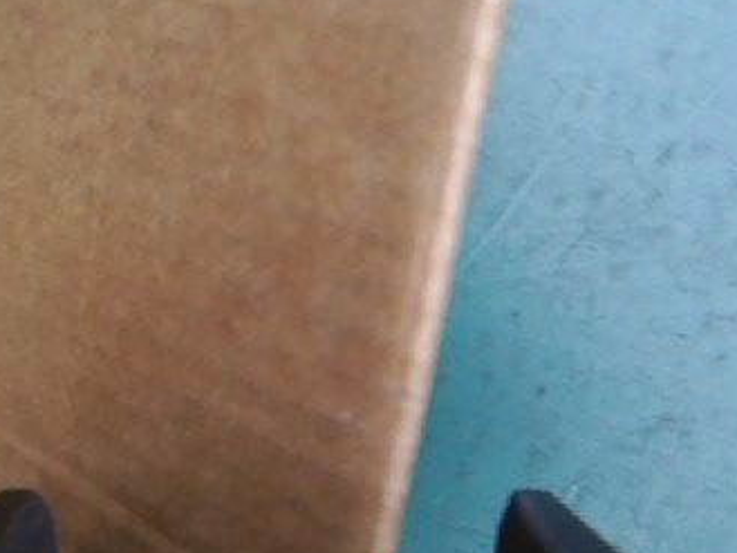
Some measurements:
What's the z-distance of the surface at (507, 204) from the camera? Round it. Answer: Approx. 0.20 m.
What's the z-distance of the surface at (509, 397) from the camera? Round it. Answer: Approx. 0.20 m.
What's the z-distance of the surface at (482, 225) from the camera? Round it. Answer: Approx. 0.20 m.
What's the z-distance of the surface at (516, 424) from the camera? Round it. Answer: Approx. 0.21 m.
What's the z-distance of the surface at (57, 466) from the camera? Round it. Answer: Approx. 0.13 m.
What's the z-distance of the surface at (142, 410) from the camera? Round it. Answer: Approx. 0.12 m.
